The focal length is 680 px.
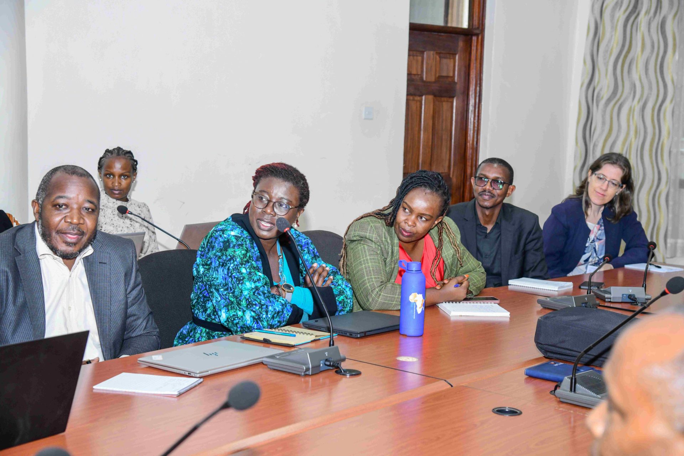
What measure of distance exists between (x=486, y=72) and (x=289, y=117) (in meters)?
1.93

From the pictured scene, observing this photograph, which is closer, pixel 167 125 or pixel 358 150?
pixel 167 125

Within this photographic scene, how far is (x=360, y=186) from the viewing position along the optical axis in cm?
523

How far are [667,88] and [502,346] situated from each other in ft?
16.3

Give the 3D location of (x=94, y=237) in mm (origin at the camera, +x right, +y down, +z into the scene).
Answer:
(-786, 31, 2154)

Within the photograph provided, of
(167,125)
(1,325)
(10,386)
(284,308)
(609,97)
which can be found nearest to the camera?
(10,386)

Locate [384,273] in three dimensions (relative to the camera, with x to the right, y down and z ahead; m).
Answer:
(0.17, 0.18, 2.63)

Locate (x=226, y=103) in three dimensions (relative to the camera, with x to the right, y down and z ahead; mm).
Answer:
(-787, -848, 4629)

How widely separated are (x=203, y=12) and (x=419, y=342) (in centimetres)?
320

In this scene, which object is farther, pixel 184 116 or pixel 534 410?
pixel 184 116

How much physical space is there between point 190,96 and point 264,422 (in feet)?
11.4

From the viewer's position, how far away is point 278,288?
245cm

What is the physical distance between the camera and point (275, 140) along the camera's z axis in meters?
4.84

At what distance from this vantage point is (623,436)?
0.56m

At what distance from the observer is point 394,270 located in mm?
2748

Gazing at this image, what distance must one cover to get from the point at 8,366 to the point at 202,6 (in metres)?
3.76

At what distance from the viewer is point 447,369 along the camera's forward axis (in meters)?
1.76

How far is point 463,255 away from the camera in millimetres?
3068

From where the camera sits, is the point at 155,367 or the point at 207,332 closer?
the point at 155,367

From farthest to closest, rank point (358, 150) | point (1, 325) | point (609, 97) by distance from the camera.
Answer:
1. point (609, 97)
2. point (358, 150)
3. point (1, 325)

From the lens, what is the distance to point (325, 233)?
3.15 metres

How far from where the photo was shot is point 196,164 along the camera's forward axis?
455 cm

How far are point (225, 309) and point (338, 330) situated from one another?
15.5 inches
